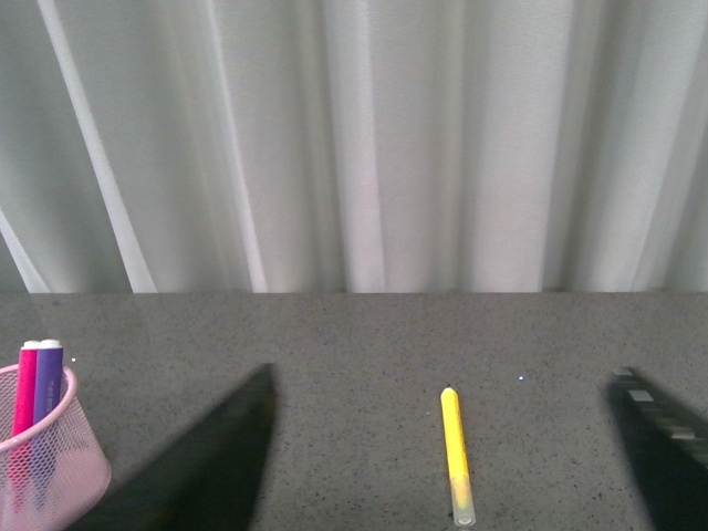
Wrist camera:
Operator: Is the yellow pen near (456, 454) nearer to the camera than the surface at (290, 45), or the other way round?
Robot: The yellow pen near (456, 454)
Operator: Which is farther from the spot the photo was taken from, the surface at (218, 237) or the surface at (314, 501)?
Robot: The surface at (218, 237)
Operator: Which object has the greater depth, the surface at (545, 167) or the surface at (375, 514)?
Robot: The surface at (545, 167)
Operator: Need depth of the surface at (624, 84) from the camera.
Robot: ~377 millimeters
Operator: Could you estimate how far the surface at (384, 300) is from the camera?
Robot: ~519 millimeters
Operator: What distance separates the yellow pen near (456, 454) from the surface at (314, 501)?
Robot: ~133 millimeters
